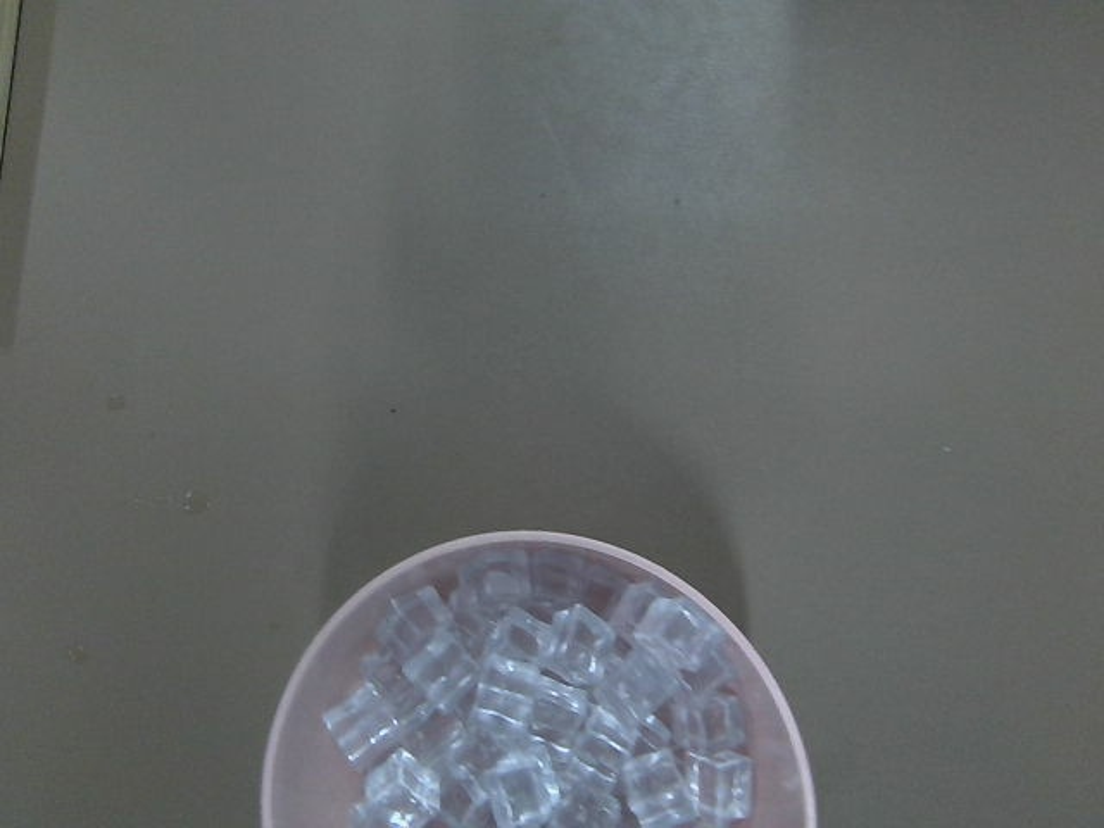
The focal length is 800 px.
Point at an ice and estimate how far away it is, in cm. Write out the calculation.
Pixel: (718, 780)
Edges: (689, 789), (751, 789)
Size in the image = 751 − 689 = 62 px
True size ≈ 2.4 cm
Distance = focal length × true size / size in the image = 800 × 2.4 / 62 = 31.0 cm
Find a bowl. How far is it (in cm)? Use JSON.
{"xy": [307, 784], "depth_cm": 31.3}
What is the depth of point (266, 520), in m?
0.400
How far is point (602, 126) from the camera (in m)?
0.394
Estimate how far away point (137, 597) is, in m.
0.404
